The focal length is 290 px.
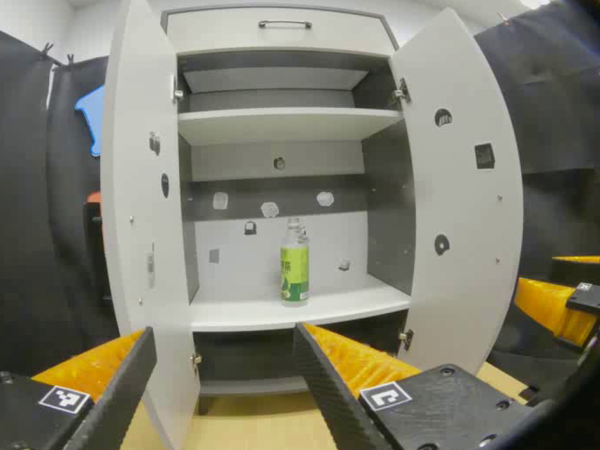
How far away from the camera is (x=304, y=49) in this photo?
450mm

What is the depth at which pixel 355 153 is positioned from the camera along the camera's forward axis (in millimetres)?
775

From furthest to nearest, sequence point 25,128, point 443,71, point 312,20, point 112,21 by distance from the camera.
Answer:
point 112,21
point 25,128
point 312,20
point 443,71

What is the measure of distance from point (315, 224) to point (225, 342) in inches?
17.79

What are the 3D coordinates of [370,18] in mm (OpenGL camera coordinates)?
(208, 517, -466)

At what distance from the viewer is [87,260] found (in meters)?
0.793

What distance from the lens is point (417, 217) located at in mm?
528

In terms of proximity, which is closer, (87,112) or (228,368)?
(228,368)

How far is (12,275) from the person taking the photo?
0.508 metres

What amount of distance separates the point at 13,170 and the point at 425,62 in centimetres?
115.5

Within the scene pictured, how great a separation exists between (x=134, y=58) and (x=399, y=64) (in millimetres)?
494

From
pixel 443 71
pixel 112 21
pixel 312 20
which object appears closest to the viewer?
pixel 443 71

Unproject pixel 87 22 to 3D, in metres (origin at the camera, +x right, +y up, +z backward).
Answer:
(-0.903, 1.091, -0.675)

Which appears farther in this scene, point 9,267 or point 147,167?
point 9,267

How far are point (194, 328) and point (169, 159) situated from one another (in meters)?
0.340

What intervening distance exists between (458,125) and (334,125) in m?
0.294

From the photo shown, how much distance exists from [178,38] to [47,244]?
0.876m

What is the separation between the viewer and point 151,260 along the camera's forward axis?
0.907ft

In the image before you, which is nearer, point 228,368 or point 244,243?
point 228,368

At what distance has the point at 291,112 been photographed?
484mm

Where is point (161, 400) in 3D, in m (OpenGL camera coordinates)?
(-0.142, -0.244, -0.242)

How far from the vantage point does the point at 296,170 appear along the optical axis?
73.9cm

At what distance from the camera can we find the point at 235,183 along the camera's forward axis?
705 mm
